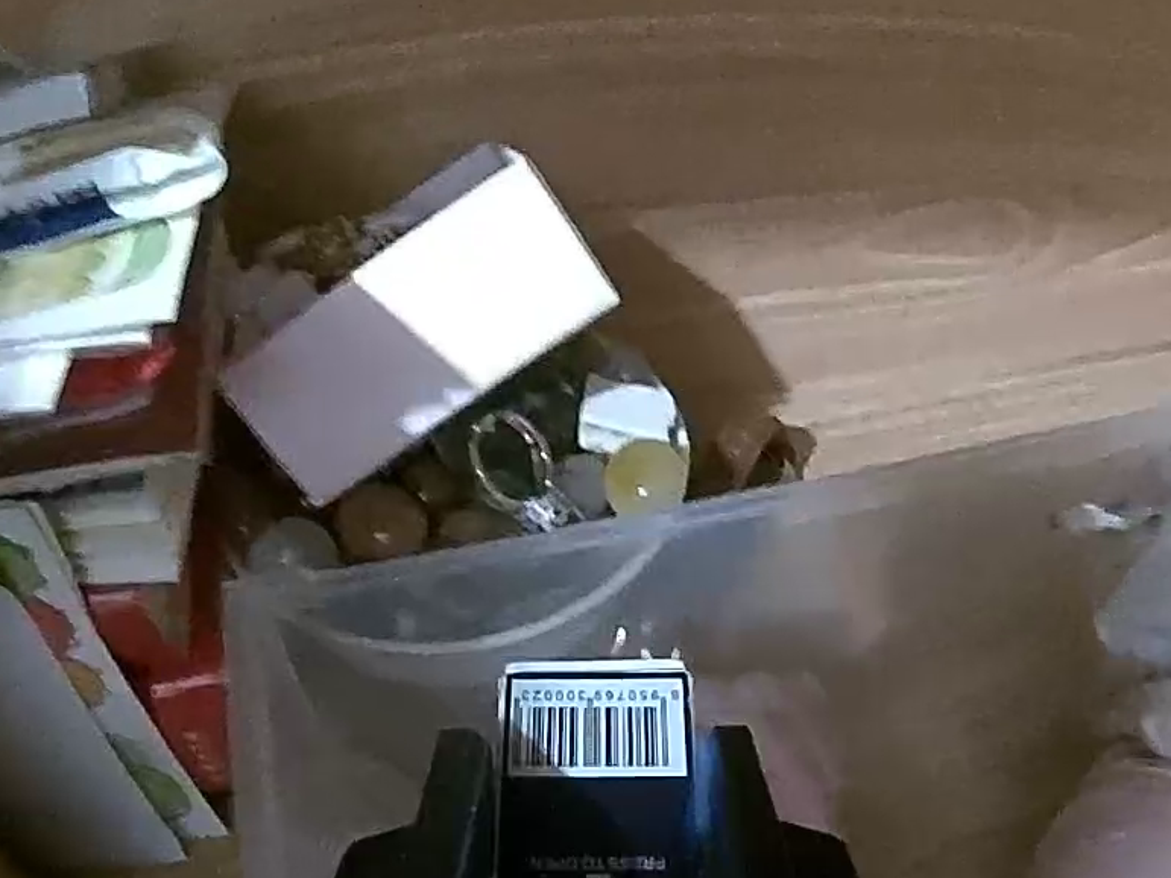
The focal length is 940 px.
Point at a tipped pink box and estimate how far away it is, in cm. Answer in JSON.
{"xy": [416, 341], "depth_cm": 16.6}
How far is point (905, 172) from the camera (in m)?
0.25
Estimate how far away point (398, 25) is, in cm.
18.7
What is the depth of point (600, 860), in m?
0.12
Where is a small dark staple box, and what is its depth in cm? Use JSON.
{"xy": [594, 834], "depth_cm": 11.7}
